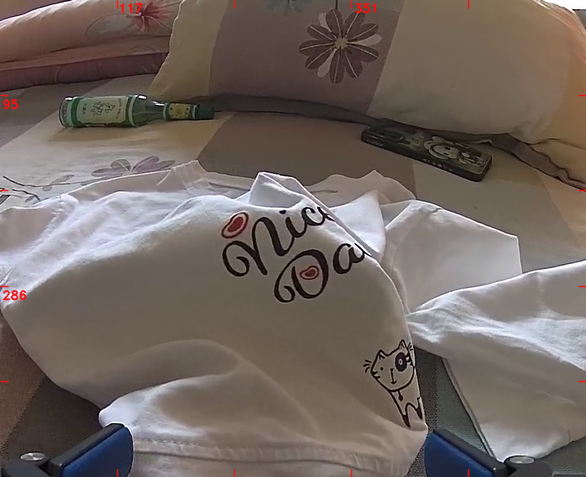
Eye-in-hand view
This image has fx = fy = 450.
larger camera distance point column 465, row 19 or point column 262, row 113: Point column 262, row 113.
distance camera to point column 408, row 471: 20.1 centimetres.
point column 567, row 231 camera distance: 41.4 centimetres.
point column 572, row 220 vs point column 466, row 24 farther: Point column 466, row 24.
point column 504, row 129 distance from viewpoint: 55.2 centimetres.
